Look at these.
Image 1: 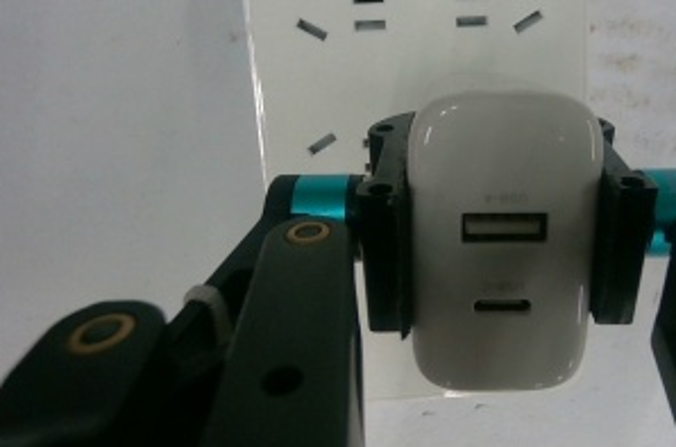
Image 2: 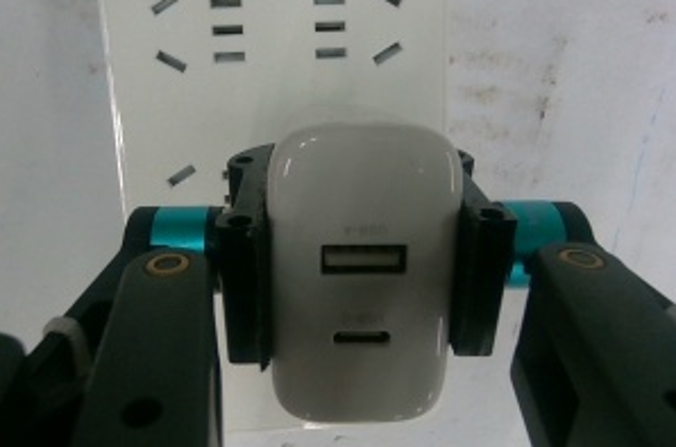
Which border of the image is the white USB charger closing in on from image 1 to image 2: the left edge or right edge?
left edge

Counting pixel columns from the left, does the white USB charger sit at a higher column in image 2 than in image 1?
no

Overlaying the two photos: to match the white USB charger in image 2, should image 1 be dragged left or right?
left

